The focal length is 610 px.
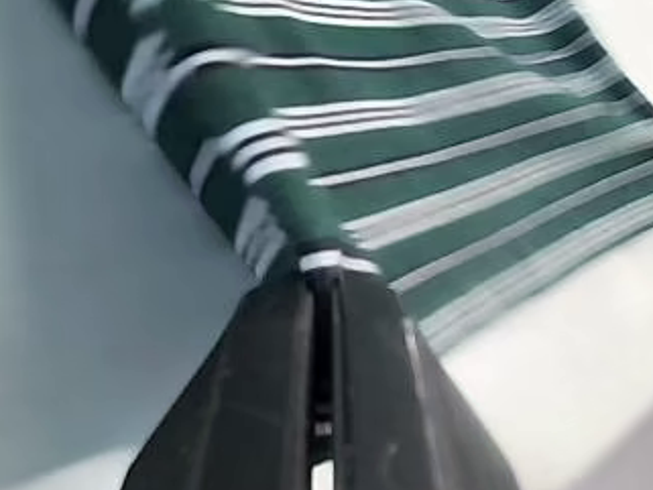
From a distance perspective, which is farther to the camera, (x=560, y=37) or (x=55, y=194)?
(x=560, y=37)

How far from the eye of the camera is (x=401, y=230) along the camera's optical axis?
18.1 centimetres

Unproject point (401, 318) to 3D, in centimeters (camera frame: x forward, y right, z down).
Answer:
(7.9, 1.0, 0.9)

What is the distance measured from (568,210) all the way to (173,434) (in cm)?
22.9

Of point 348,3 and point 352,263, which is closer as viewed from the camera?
point 352,263

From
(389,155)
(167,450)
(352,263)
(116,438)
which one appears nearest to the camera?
(167,450)

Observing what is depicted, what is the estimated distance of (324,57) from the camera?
181 mm

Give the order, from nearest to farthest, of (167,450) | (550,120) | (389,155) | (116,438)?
(167,450)
(116,438)
(389,155)
(550,120)

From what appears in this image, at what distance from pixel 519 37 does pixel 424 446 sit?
0.287 m

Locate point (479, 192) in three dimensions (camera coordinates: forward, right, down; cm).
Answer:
(21.6, 5.3, -1.9)

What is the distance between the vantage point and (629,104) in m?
0.340

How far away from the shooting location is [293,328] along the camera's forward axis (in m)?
0.075

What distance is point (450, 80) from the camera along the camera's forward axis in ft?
0.753

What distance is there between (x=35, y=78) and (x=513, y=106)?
0.624ft

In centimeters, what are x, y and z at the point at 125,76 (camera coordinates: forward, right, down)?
(12.6, -4.2, -3.5)

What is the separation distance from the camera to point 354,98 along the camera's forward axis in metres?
0.185

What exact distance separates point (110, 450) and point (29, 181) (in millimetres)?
57

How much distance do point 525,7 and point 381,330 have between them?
11.87 inches

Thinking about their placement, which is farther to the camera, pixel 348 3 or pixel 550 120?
pixel 550 120

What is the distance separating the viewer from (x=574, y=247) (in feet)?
0.846

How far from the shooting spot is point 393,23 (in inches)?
8.50

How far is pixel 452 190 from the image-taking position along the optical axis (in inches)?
8.10

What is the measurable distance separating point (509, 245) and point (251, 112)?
13.4 centimetres
